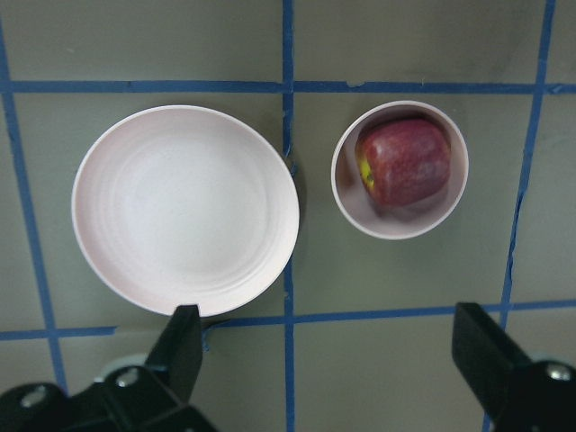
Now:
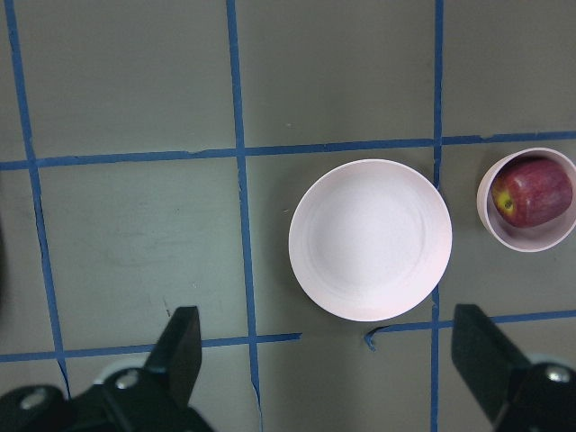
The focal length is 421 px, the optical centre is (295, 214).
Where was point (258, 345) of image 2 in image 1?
[61, 340]
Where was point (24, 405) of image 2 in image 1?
on the gripper
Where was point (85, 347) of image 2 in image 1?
out of view
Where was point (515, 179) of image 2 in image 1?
[373, 143]
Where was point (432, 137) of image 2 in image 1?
[280, 80]
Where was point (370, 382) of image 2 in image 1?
[207, 383]
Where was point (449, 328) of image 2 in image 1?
[307, 324]
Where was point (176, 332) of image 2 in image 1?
on the gripper
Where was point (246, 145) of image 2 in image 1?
[12, 77]
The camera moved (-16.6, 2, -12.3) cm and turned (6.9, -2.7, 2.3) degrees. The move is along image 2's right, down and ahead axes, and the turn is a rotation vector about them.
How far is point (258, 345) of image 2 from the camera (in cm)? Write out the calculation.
Match in image 1: (61, 340)
Lens distortion: small
Without the rotation = (61, 340) rotated by (-6.9, 2.7, -2.3) degrees = (83, 403)
Disparity in x = 83 - 258 = -175 px
Pixels from centre = 83 - 295 = -212 px
Depth = (focal length · move right - pixels from centre · move ahead) / disparity = (421 · (-16.6) - (-212) · (-12.3)) / (-175) = (-6988.6 - 2607.6) / (-175) = -9596.2 / (-175) = 54.8 cm
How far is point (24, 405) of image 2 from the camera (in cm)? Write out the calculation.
Match in image 1: it moves with the camera, so can't triangulate
Depth by eye ≈ 8.9 cm
